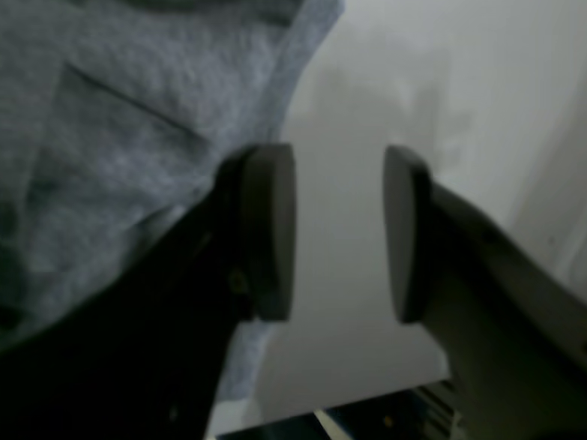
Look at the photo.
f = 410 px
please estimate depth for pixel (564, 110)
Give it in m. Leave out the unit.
0.319
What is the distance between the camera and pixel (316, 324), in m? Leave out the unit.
0.242
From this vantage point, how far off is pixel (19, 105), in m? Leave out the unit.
0.130
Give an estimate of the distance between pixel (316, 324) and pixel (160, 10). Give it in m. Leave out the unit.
0.176
